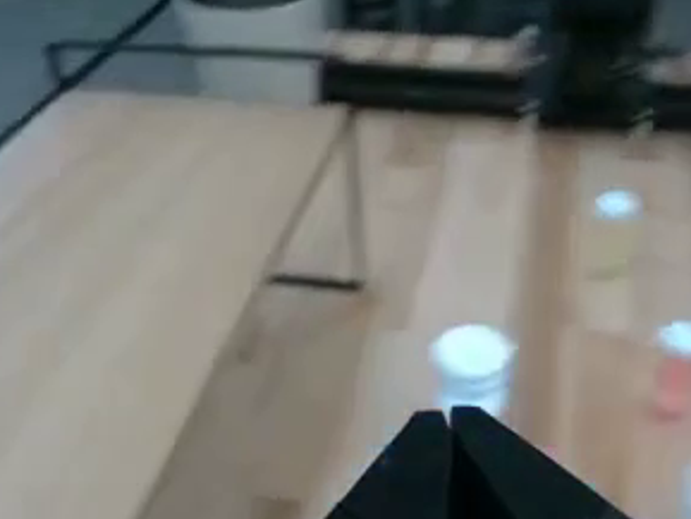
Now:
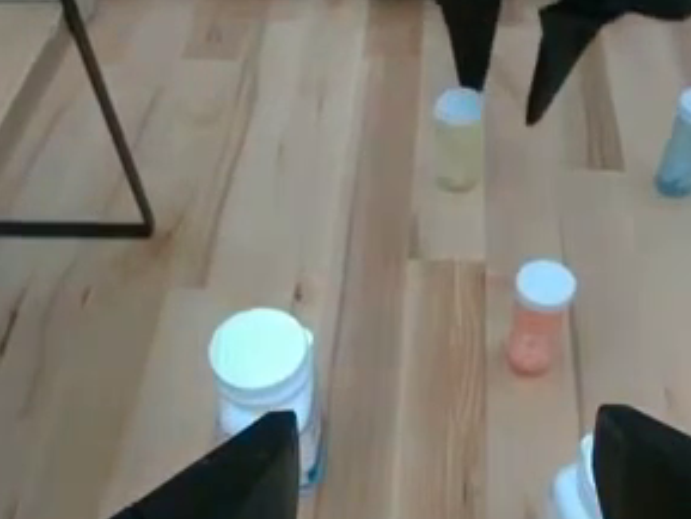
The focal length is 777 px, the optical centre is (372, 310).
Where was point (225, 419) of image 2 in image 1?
[438, 407]
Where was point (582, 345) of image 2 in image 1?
out of view
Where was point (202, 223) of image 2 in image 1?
[400, 286]
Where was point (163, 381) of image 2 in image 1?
[371, 394]
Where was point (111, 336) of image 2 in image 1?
[330, 358]
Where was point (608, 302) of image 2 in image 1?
out of view
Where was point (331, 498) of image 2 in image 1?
hidden
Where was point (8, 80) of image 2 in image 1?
[313, 155]
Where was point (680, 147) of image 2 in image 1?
out of view
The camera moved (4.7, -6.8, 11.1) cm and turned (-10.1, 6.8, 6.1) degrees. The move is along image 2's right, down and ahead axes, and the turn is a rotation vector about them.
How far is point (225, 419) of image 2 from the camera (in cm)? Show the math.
In image 1: (438, 407)
Lens distortion: small
Corrected for the turn = (438, 407) rotated by (10.1, -6.8, -6.1) degrees = (348, 267)
Parallax in y = 267 − 419 = -152 px
Pixels from centre = 267 − 310 = -43 px
Depth = (focal length × move down − pixels from centre × move ahead) / parallax = (777 × (-6.8) − (-43) × 11.1) / (-152) = (-5283.6 − (-477.3)) / (-152) = -4806.3 / (-152) = 31.6 cm
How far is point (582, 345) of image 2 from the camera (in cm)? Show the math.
In image 1: out of view, so can't triangulate
Depth ≈ 40.0 cm
